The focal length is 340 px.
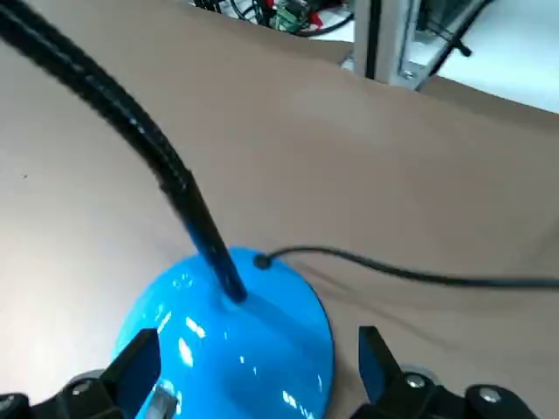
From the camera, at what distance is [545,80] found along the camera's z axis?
300 mm

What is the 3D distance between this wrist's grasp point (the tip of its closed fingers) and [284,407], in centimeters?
5.7

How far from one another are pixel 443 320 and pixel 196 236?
159 millimetres

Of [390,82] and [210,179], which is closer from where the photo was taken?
[210,179]

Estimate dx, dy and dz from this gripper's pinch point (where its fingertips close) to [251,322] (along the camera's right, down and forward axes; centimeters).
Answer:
(-0.9, 1.1, 4.2)

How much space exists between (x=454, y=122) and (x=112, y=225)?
0.972ft

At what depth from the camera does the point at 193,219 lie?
0.413 ft

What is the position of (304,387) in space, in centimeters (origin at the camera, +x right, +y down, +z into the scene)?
(1.3, 9.7, 18.4)

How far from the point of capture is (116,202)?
11.47 inches

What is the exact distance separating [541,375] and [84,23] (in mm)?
615

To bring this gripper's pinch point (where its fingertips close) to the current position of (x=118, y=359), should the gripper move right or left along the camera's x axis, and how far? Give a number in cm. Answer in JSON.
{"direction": "left", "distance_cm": 4.6}

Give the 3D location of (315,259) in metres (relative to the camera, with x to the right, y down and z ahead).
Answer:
(0.024, 0.034, 0.236)

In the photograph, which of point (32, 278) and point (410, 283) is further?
point (32, 278)

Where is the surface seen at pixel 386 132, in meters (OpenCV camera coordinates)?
(0.089, -0.066, 0.284)

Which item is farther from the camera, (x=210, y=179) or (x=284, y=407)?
(x=210, y=179)

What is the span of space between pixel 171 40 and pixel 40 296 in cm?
31.8

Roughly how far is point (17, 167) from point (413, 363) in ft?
1.28

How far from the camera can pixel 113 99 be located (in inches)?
3.37

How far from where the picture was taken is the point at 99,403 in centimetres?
8.8

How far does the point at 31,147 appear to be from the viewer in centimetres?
34.7

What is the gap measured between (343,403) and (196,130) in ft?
0.83

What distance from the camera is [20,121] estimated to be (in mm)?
373

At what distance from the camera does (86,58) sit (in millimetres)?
79

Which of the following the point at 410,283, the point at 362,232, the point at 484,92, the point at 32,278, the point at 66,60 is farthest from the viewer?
the point at 484,92

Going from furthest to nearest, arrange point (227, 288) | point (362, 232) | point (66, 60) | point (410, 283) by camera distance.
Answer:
point (362, 232)
point (410, 283)
point (227, 288)
point (66, 60)

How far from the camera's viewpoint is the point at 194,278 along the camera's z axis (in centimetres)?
22.1

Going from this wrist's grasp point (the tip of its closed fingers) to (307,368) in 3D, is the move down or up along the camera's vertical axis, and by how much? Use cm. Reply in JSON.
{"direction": "down", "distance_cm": 3.4}
